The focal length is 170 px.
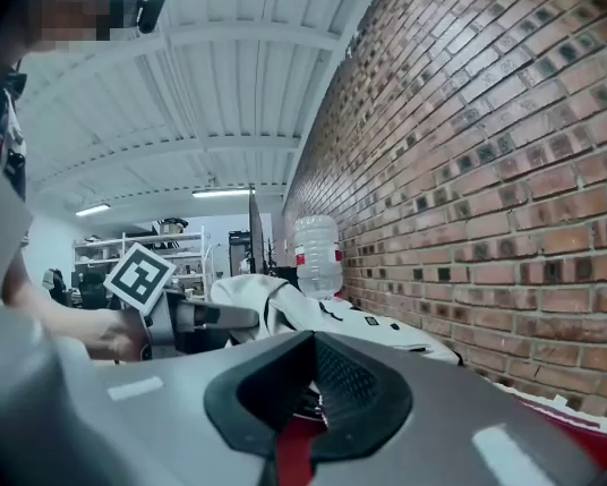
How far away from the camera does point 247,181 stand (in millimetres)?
3453

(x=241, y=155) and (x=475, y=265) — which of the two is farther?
(x=241, y=155)

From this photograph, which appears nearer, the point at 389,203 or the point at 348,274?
the point at 389,203

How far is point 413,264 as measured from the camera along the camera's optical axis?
545mm

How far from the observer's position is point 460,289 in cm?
36.4

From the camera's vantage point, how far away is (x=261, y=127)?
203.5 centimetres

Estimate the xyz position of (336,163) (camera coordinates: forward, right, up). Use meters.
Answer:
(1.111, 0.226, 0.553)

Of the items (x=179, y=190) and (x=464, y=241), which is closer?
(x=464, y=241)

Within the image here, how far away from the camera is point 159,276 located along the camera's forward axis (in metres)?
0.15

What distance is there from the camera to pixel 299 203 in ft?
7.54

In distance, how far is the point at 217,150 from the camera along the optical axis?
2104mm

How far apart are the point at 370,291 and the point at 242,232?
13.017 ft

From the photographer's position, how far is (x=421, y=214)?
1.636ft

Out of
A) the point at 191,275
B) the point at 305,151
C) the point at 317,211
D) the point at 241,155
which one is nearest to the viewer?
the point at 317,211

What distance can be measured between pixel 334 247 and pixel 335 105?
3.384ft

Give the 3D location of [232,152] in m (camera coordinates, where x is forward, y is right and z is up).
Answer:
(2.461, -1.134, 1.436)

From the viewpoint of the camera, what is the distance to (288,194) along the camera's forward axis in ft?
10.38

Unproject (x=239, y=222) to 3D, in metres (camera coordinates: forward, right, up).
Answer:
(4.256, -1.642, 0.527)

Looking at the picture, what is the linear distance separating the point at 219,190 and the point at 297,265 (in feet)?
8.77

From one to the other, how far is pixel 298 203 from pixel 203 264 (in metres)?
2.23

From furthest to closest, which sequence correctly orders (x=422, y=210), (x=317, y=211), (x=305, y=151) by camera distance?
(x=305, y=151) > (x=317, y=211) > (x=422, y=210)

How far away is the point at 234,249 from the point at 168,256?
5.257 feet

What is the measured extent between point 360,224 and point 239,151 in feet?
8.05
